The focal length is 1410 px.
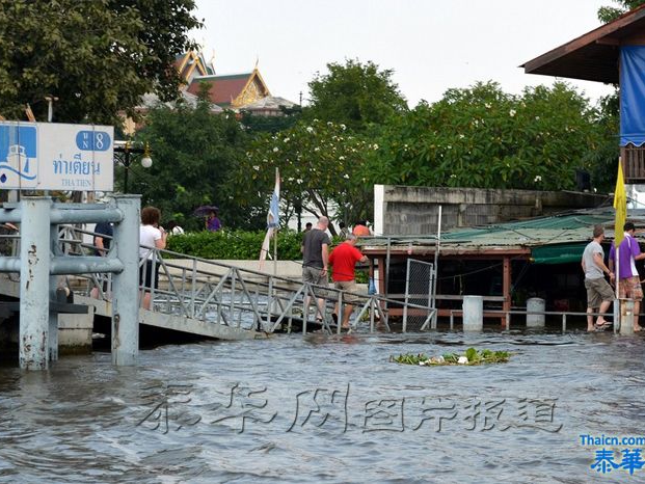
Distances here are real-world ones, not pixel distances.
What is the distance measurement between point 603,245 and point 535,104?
15.4 m

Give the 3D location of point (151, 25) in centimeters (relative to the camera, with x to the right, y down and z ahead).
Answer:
(-434, -548, 3575)

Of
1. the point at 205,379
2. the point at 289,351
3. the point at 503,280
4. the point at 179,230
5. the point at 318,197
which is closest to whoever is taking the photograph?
the point at 205,379

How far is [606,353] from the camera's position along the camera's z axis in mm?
19954

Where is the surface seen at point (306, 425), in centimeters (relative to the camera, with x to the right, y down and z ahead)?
(-14, 170, 1310)

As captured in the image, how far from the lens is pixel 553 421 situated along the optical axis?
13.4m

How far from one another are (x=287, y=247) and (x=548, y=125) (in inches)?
431

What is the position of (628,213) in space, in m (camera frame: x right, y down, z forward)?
(6.40, -0.60, 29.45)

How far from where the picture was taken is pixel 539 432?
1270 cm

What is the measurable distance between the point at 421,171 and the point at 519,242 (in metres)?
12.7

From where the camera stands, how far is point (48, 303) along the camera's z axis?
1643 centimetres

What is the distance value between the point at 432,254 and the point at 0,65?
11.2 m

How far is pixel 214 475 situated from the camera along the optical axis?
10.8 metres

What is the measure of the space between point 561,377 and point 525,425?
157 inches

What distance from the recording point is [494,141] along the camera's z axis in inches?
1496

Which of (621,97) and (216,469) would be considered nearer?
(216,469)

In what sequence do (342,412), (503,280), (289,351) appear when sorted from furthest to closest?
(503,280), (289,351), (342,412)

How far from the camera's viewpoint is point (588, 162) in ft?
121

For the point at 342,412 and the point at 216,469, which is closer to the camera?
the point at 216,469

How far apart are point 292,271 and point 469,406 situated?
2876 cm

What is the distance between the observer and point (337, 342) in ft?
72.8

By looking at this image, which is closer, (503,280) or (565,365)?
(565,365)

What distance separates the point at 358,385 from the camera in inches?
631
